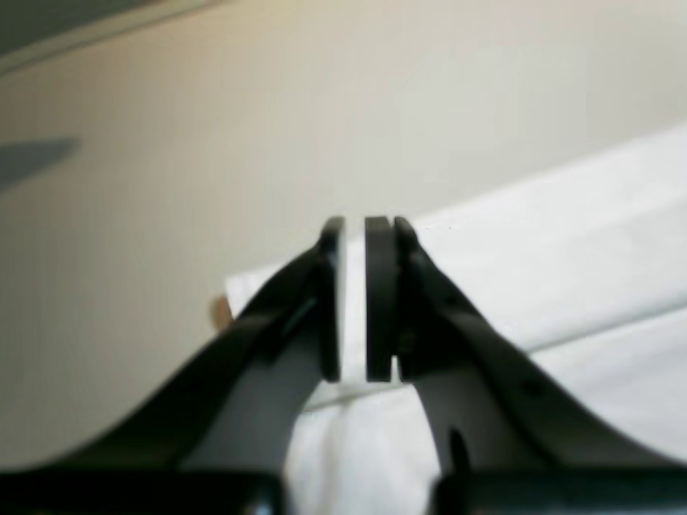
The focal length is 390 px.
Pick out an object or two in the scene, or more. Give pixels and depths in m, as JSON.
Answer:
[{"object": "blurred shirt", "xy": [614, 286], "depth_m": 0.192}]

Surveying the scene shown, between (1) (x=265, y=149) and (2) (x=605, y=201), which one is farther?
(1) (x=265, y=149)

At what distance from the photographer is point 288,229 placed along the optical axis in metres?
0.252

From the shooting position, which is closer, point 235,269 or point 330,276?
point 330,276

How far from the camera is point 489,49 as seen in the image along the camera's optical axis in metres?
0.315

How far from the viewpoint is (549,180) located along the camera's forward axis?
0.238 meters

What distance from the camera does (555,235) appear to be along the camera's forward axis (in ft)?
0.711

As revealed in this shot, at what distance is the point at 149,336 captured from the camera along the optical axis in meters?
0.226

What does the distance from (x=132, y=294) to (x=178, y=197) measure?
78 mm

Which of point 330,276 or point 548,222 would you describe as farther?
point 548,222

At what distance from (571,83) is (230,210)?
261mm

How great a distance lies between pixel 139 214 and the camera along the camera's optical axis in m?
0.285

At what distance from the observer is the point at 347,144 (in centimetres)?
28.9

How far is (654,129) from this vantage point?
23.6 cm

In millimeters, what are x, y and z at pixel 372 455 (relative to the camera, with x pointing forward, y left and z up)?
(176, -13, -91)

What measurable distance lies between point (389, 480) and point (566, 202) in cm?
18.3

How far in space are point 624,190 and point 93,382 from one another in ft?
1.049

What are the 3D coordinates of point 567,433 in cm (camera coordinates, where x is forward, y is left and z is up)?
(5.2, -3.1, -2.4)
